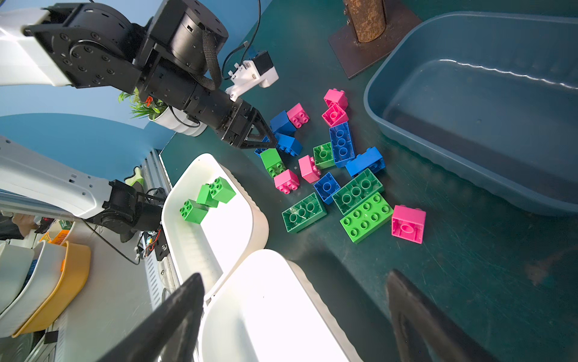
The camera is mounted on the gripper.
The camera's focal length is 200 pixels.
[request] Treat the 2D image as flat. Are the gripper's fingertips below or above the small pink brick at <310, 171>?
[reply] The gripper's fingertips appear below the small pink brick at <310, 171> in the 2D image.
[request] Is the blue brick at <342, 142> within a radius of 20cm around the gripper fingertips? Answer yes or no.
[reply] no
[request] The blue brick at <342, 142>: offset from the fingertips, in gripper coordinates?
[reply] Shift 8.6cm to the right, 2.6cm down and 24.2cm forward.
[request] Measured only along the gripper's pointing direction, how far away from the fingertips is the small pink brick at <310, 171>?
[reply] Still 21.9cm.
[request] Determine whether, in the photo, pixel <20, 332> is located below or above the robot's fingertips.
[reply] In the photo, pixel <20, 332> is below the robot's fingertips.
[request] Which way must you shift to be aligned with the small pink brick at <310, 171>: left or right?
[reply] It's right for the small pink brick at <310, 171>.
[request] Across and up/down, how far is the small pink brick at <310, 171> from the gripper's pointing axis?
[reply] Go 3.4cm to the right and 6.2cm down.
